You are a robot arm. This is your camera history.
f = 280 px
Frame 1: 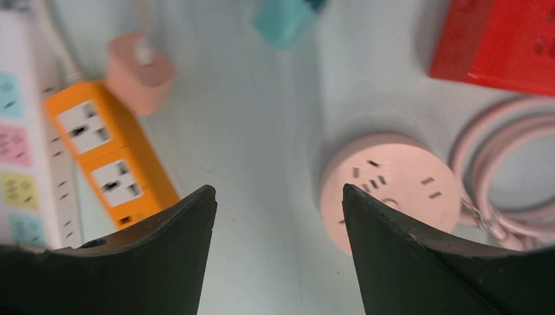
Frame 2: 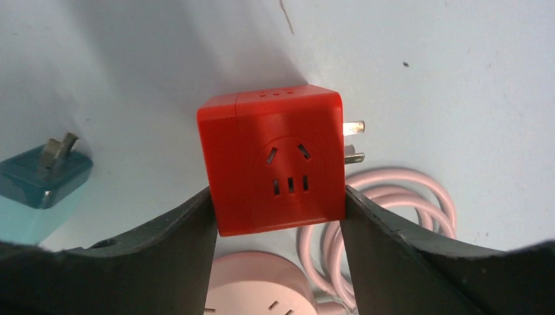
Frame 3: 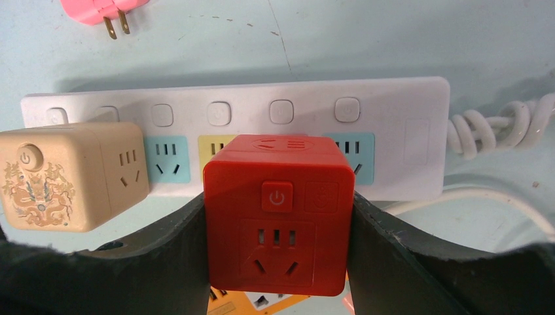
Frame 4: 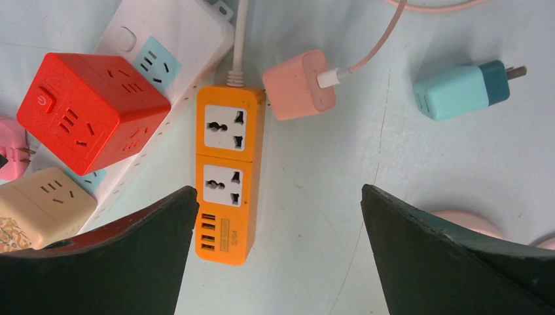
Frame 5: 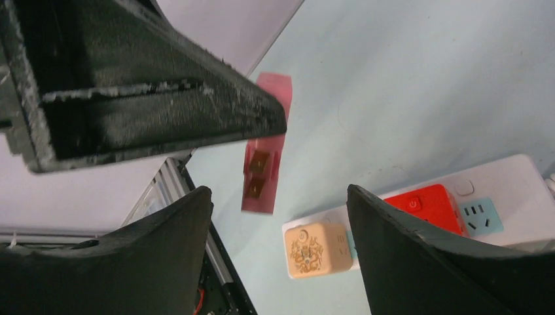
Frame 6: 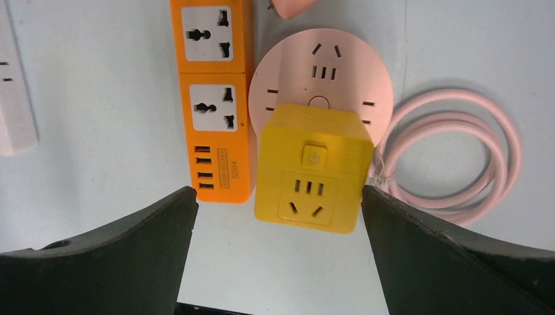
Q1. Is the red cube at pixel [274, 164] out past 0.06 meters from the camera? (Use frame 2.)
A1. Yes.

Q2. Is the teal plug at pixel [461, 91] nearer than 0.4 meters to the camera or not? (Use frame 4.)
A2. Yes.

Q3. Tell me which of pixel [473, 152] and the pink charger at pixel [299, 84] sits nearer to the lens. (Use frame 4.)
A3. pink charger at pixel [299, 84]

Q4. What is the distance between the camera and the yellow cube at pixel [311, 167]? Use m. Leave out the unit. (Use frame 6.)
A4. 0.153

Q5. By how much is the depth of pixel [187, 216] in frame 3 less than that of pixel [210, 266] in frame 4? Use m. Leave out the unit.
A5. 0.204

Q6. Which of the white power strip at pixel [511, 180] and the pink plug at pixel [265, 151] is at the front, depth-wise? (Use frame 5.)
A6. pink plug

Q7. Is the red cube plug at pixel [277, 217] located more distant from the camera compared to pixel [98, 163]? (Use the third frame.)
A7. No.

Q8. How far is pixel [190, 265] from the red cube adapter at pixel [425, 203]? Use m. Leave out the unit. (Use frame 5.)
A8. 0.222

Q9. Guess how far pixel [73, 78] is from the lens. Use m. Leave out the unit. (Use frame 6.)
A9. 0.246

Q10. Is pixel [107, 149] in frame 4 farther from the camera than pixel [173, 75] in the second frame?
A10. Yes.

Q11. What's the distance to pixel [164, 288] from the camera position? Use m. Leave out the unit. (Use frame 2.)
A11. 0.079

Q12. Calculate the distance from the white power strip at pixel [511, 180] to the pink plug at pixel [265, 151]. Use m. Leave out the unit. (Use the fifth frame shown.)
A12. 0.274

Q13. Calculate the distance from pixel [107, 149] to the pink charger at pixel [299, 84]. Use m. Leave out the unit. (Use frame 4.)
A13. 0.136

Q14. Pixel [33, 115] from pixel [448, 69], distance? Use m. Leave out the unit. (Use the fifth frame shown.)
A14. 0.414

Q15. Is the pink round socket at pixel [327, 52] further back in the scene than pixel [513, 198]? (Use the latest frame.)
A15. No.

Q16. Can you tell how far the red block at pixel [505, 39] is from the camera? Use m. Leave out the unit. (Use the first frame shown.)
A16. 0.139

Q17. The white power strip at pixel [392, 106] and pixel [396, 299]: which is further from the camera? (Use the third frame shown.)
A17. white power strip at pixel [392, 106]

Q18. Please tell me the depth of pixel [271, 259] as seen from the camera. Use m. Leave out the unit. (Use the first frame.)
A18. 0.270

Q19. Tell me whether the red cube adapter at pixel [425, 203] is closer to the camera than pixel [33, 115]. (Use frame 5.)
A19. No.

